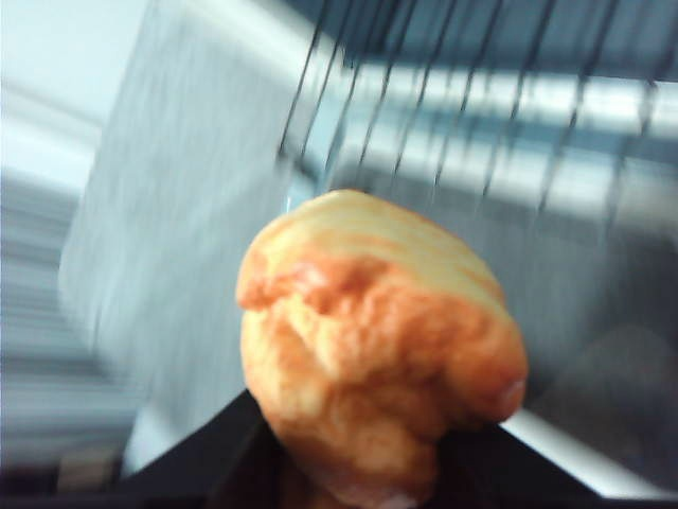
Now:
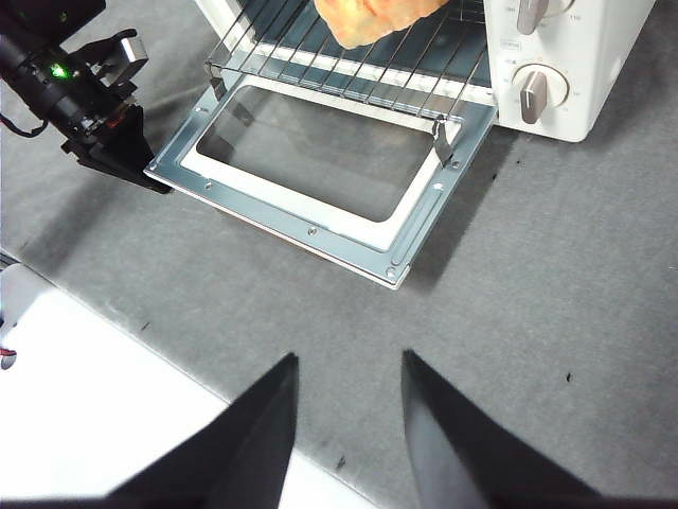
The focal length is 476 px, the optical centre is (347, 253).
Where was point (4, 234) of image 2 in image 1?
[134, 369]
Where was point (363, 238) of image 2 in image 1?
out of view
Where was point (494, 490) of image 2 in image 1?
on the gripper
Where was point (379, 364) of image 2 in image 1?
out of view
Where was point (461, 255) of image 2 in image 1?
out of view
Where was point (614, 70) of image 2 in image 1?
out of view
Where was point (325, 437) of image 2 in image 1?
out of view
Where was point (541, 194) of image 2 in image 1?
out of view
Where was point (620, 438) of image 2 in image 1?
out of view
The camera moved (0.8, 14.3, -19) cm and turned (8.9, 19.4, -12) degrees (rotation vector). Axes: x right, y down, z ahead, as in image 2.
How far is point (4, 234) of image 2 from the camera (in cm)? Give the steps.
Same point in image 1: (134, 369)
Lens distortion: small
Without the rotation = (134, 369) rotated by (-8.9, -19.4, 12) degrees = (-163, 412)
Disparity in y = 412 - 234 = 178 px
Pixels from centre = 412 - 253 = 159 px
Depth = (focal length × move down - pixels from centre × move ahead) / disparity = (476 × 14.3 - 159 × (-19)) / 178 = (6806.8 - (-3021)) / 178 = 9827.8 / 178 = 55.2 cm
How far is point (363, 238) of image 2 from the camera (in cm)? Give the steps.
Same point in image 1: out of view, so can't triangulate
Depth ≈ 36.1 cm
